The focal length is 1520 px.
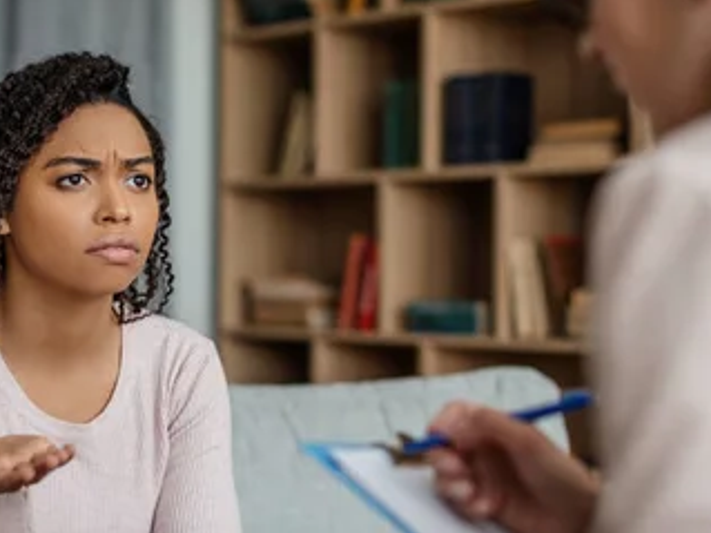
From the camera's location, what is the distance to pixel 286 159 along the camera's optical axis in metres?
4.24

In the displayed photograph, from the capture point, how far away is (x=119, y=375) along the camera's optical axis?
5.48 ft

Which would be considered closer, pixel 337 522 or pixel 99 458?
pixel 99 458

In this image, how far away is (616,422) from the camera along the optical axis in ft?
2.46

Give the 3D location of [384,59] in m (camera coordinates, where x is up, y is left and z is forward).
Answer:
(0.57, -0.08, 4.17)

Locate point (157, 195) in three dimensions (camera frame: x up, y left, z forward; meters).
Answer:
(0.08, 0.23, 1.75)

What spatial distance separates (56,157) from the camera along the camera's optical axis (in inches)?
63.2

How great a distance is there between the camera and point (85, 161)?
161cm

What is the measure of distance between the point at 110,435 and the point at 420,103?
2355mm

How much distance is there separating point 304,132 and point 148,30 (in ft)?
1.68

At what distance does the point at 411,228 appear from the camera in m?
3.94

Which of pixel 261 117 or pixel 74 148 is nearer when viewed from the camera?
pixel 74 148

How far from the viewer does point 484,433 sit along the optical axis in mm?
1065

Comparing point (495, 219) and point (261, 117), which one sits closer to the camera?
point (495, 219)

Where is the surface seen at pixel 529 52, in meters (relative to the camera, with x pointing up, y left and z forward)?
(0.55, -0.44, 3.94)

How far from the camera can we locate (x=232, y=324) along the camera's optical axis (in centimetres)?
425

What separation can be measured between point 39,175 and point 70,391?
0.78 ft

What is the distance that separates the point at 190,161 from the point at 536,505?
3309 millimetres

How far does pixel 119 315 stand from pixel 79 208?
8.0 inches

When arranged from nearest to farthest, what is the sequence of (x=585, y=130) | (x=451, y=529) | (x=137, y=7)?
(x=451, y=529) → (x=585, y=130) → (x=137, y=7)

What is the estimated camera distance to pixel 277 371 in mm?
4333

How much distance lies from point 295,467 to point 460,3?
179 centimetres

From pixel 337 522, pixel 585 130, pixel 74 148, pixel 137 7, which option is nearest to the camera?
pixel 74 148
